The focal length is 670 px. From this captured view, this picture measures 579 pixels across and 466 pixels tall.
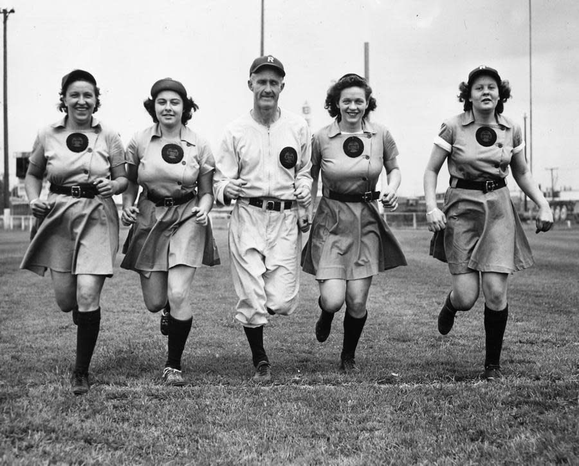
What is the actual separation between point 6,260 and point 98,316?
12608mm

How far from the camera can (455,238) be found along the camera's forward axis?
5320 millimetres

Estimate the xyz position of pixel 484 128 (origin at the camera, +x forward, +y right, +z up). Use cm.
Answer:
(530, 153, 82)

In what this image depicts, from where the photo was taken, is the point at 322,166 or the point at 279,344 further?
the point at 279,344

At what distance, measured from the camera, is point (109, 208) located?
510 centimetres

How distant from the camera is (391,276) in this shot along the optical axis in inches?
532

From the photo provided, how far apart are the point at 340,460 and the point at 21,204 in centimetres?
7041

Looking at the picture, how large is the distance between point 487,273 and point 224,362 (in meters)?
2.31

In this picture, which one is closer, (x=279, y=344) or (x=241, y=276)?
(x=241, y=276)

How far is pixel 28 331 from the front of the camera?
7340mm

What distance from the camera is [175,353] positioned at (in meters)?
5.11

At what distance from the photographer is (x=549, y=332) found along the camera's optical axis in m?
7.20

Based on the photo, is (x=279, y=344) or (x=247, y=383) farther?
(x=279, y=344)

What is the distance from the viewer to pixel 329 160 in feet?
17.8

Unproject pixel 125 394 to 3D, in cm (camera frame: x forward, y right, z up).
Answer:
(455, -111, -109)

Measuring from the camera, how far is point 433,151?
17.9 feet

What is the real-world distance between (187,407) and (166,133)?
86.1 inches

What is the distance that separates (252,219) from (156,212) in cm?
75

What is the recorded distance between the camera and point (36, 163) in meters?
5.14

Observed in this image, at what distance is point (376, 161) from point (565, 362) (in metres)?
2.26

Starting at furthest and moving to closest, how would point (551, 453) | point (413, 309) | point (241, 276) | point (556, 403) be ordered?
point (413, 309)
point (241, 276)
point (556, 403)
point (551, 453)

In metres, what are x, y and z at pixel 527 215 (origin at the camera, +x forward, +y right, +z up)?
(54.53, 19.29, 1.43)

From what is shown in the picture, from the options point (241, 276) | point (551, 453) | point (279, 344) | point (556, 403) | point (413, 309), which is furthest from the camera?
point (413, 309)
